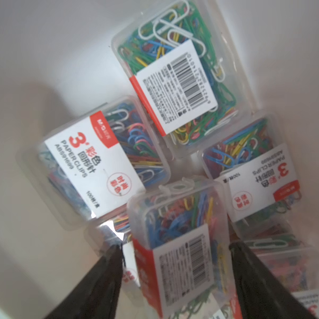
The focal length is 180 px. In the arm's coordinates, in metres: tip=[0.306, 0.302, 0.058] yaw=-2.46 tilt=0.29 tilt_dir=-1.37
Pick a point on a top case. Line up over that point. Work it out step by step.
Top case: pixel (181, 221)
Where the gripper would land: (176, 259)
Error right in the image: about 0.002 m
Error up in the image: about 0.022 m
Image right, in the arm's axes = (cos(yaw), sin(yaw)) = (cos(-2.46), sin(-2.46)) = (-0.777, -0.630)
Image up, in the arm's axes = (-sin(yaw), cos(yaw)) = (0.630, -0.777)
Move = error right * image right + error up * image up = 0.002 * (-0.777, -0.630) + 0.022 * (0.630, -0.777) = (0.012, -0.018) m
Target = tip + move = (0.306, 0.302) + (0.012, -0.018) = (0.318, 0.284) m
Distance to move = sqrt(0.012^2 + (-0.018)^2) = 0.022 m
Lined up before the move (within 0.02 m)? 0.022 >= 0.02, so no
